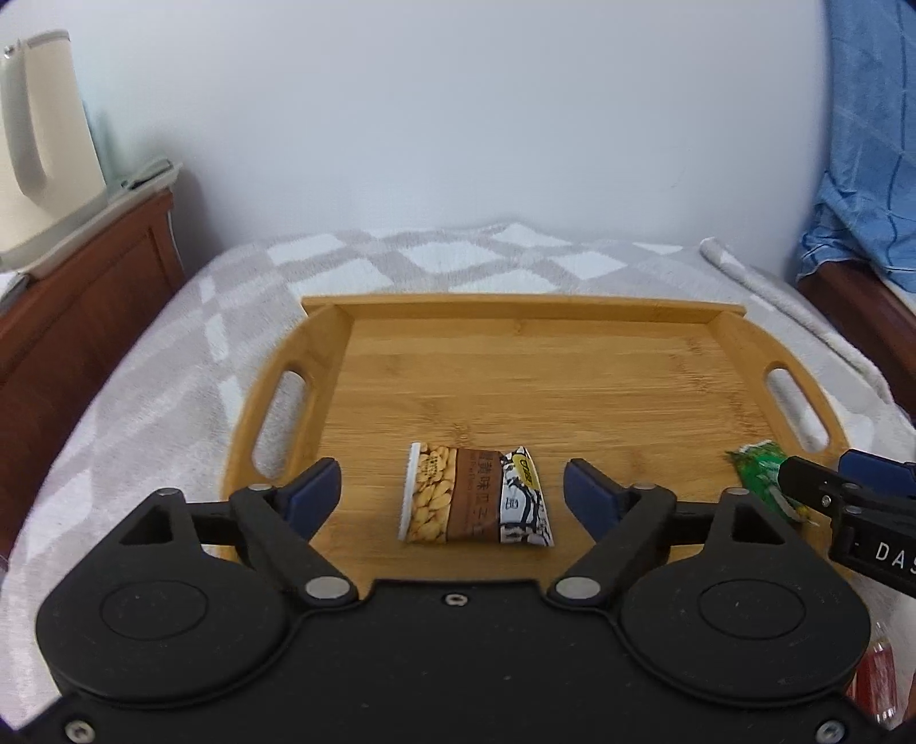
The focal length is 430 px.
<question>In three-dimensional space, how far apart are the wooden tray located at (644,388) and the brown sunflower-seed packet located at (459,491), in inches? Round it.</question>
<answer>Best guess: 6 inches.</answer>
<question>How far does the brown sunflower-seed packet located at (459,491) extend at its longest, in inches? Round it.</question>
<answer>3 inches end to end.</answer>
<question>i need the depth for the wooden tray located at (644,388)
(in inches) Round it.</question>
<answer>It's roughly 10 inches from the lens.</answer>
